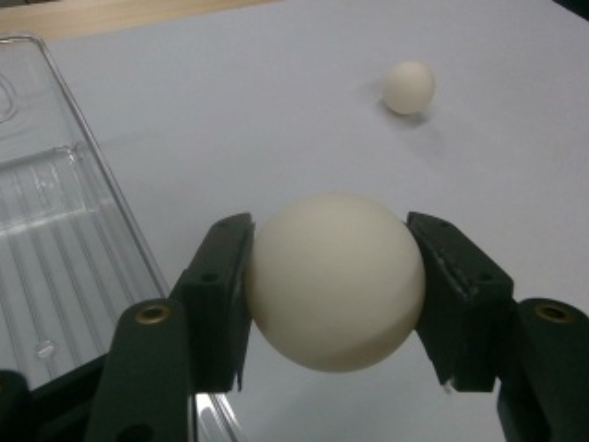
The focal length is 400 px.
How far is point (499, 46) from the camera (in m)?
0.41
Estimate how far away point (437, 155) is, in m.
0.30
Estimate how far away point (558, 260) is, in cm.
25.4
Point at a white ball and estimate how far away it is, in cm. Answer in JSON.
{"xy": [409, 85], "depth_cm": 29.2}
